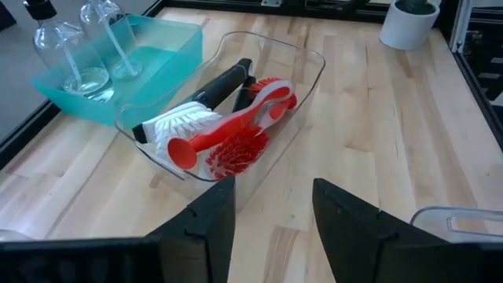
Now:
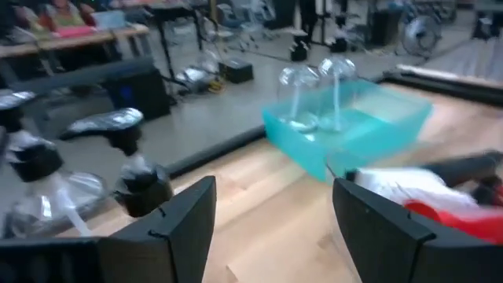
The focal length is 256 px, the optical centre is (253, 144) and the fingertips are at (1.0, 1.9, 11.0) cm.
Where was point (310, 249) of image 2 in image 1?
[145, 192]
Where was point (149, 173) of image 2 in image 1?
out of view
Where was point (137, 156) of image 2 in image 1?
out of view
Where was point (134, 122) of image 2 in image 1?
out of view
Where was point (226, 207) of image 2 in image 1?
[49, 201]
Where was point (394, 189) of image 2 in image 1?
[169, 129]
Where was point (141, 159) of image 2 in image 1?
out of view
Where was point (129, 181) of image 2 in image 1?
out of view
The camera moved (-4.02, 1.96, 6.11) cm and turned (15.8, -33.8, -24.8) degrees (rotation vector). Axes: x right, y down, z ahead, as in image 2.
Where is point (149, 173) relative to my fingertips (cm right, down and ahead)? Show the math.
Same point in image 1: out of view, so can't triangulate
Depth ≈ 16.0 cm
Right of the camera = (x − centre x) × depth ÷ focal length = (149 − 253) × 16.0 ÷ 256 = -6.5 cm
Down from the camera = (y − centre y) × depth ÷ focal length = (173 − 144) × 16.0 ÷ 256 = 1.8 cm
From the fingertips = (right, down, depth) − fingertips = (-6.5, 1.8, 16.0) − (1.0, 1.9, 11.0) = (-7.5, -0.1, 5.0) cm
Between the fingers? no
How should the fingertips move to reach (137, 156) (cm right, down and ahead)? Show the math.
Same point in image 1: out of view, so can't triangulate
Depth ≈ 15.5 cm
Right of the camera = (x − centre x) × depth ÷ focal length = (137 − 253) × 15.5 ÷ 256 = -7.0 cm
Down from the camera = (y − centre y) × depth ÷ focal length = (156 − 144) × 15.5 ÷ 256 = 0.7 cm
From the fingertips = (right, down, depth) − fingertips = (-7.0, 0.7, 15.5) − (1.0, 1.9, 11.0) = (-8.0, -1.2, 4.5) cm
Between the fingers? no
